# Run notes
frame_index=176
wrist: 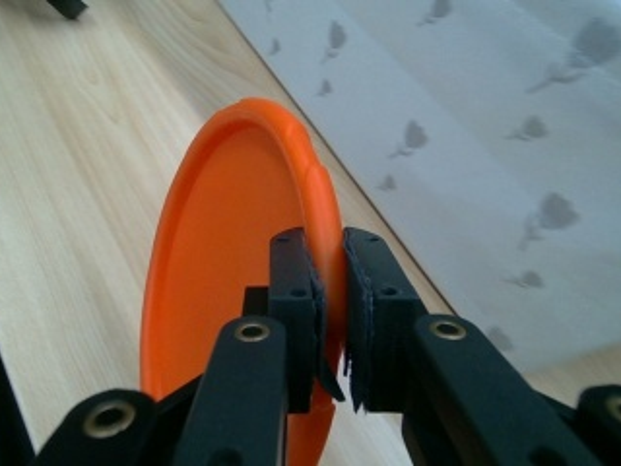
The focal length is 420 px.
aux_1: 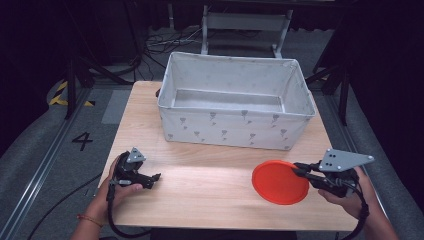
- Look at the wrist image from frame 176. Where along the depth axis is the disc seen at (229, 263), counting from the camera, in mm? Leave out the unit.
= 187
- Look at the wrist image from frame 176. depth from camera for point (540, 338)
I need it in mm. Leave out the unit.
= 255
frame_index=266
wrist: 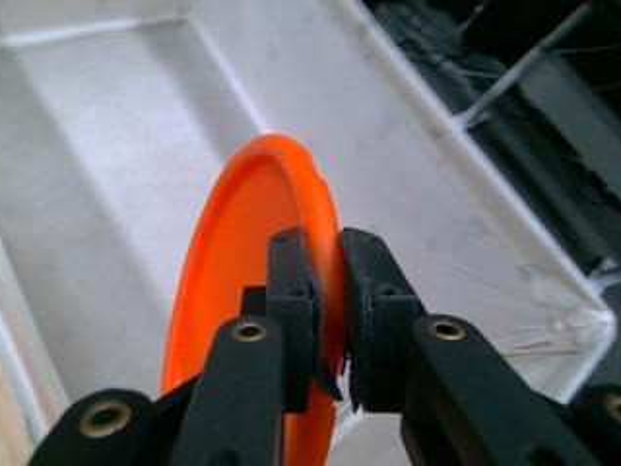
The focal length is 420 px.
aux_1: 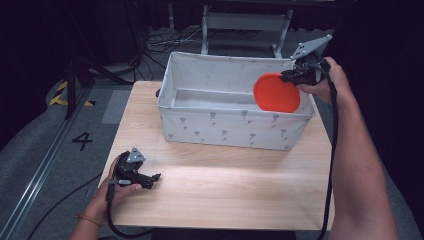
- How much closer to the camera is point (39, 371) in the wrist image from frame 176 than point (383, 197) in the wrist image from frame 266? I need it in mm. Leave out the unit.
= 138
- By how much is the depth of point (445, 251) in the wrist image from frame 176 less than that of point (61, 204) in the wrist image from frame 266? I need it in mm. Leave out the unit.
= 55
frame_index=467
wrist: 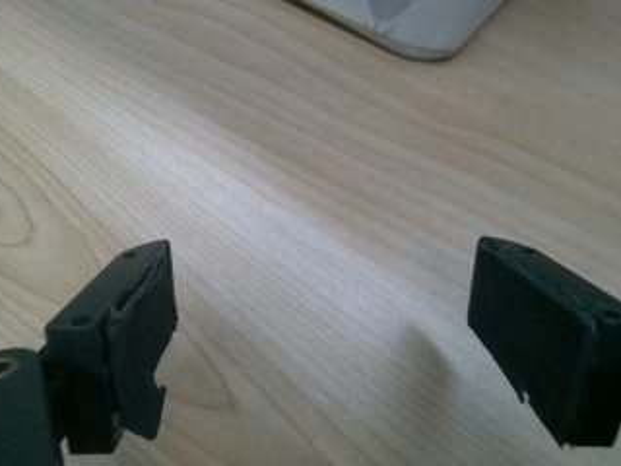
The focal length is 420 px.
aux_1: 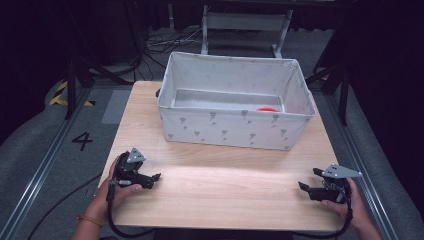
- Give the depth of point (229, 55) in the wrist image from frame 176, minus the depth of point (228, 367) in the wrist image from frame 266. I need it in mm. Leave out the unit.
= 342
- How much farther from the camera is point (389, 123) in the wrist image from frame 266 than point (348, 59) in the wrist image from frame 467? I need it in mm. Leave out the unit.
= 157
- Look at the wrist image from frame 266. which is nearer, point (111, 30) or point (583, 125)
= point (111, 30)
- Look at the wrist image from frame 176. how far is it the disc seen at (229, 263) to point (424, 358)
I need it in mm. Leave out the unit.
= 132
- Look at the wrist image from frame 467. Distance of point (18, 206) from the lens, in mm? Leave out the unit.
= 124
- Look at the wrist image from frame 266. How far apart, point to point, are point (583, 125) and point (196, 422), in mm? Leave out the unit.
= 1679
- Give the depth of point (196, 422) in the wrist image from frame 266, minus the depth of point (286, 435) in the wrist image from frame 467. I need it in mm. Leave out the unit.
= -50
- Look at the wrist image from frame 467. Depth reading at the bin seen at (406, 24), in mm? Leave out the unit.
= 163
